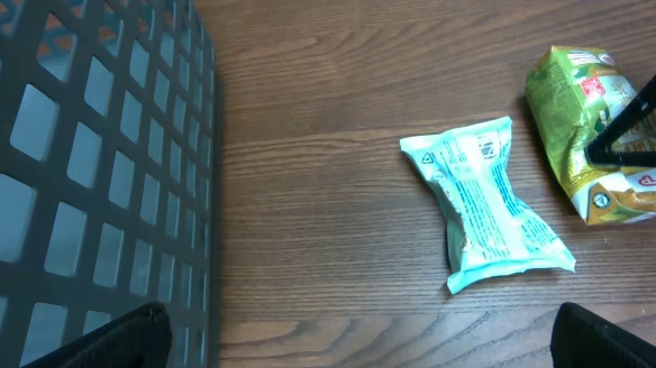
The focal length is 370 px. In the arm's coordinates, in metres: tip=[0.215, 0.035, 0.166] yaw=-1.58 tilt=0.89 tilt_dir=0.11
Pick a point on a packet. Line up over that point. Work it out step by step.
Packet: at (503, 242)
Spot straight below the gripper: (388, 345)
Gap right in the image ~ 0.078 m
Gap up in the image ~ 0.060 m
Image right, in the arm's axes = (cos(yaw), sin(yaw)) = (cos(-1.58), sin(-1.58)) = (-0.009, -1.000)
Image up, in the arm's axes = (-sin(yaw), cos(yaw)) = (1.000, -0.009)
Move = gap right * image right + gap up * image up = 0.078 * (-0.009, -1.000) + 0.060 * (1.000, -0.009) = (0.059, -0.079) m
New position = tip + move = (0.215, 0.035) + (0.059, -0.079) = (0.274, -0.044) m
Length of the move = sqrt(0.059**2 + (-0.079)**2) = 0.099 m
Lined up to begin with (within 0.02 m)? 0.099 >= 0.02, so no
